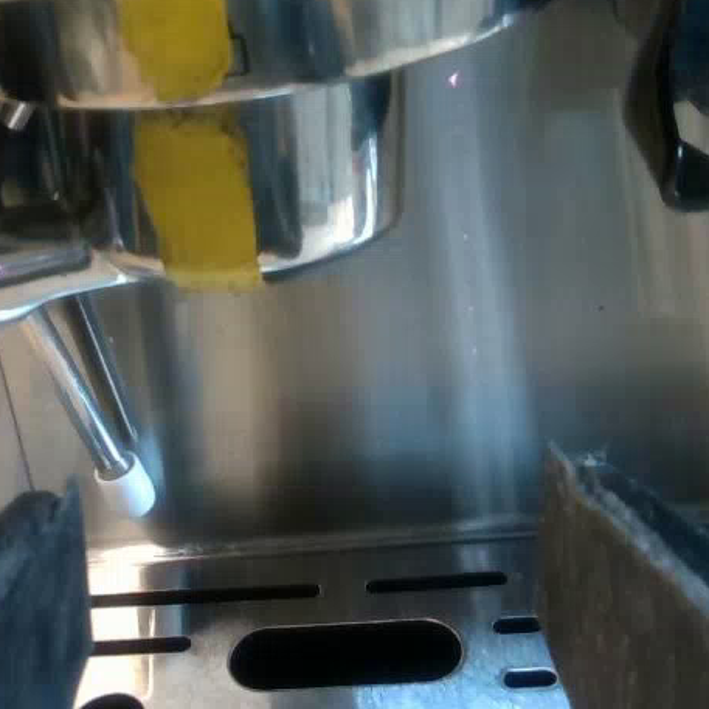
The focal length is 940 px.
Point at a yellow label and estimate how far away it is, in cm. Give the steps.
Position in the image: (190, 162)
Edge pixels: (147, 206), (250, 194)
Size in the image = sqrt((250 - 147)**2 + (206 - 194)**2) = 104 px
Real size ~ 1.6 cm
Distance = focal length * real size / size in the image = 940 * 1.6 / 104 = 14.5 cm
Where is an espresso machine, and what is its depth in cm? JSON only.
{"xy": [269, 252], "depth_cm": 14.5}
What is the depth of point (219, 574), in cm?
25.4
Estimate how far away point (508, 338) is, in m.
0.24
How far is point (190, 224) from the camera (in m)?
0.14
